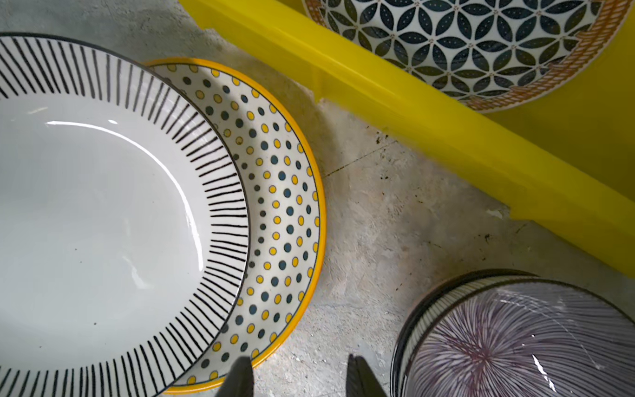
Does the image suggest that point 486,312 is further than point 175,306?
No

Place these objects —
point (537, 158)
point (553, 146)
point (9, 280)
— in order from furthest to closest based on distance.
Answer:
point (553, 146) → point (9, 280) → point (537, 158)

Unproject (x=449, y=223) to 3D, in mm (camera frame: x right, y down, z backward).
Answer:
(93, 16, -230)

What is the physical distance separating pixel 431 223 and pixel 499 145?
4.10 inches

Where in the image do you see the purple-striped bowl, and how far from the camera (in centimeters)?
(534, 380), 18.1 centimeters

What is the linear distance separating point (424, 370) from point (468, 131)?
0.405ft

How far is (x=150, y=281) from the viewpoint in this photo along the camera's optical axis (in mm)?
202

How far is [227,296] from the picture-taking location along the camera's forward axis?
199 millimetres

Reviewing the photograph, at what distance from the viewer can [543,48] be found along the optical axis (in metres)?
0.205

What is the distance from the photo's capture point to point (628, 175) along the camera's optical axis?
8.80 inches

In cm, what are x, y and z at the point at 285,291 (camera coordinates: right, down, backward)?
(-2.1, 5.7, -20.4)

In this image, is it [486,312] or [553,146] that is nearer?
[486,312]

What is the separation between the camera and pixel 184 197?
0.202 m

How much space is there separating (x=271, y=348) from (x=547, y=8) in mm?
270

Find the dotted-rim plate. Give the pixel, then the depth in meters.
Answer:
(274, 210), 0.210 meters

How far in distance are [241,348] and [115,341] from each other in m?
0.081

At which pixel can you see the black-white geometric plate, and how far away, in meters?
[462,13], 0.218 meters

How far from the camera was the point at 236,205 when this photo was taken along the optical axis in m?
0.198

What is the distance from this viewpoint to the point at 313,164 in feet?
0.648

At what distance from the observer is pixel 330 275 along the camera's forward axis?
0.231 metres
